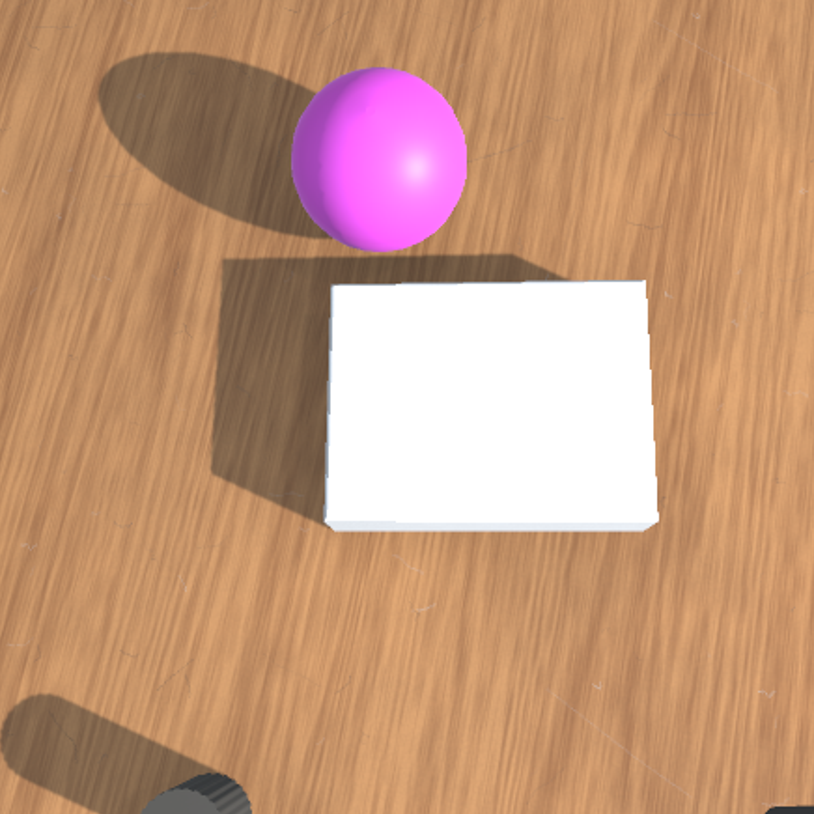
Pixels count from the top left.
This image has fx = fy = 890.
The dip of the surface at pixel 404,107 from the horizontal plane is 22°.
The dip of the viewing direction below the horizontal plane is 74°.
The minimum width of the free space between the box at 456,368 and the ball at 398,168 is 0.9 centimetres.
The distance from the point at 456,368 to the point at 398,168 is 4.7 centimetres.
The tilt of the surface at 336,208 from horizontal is 65°.
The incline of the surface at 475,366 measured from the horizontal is 0°.
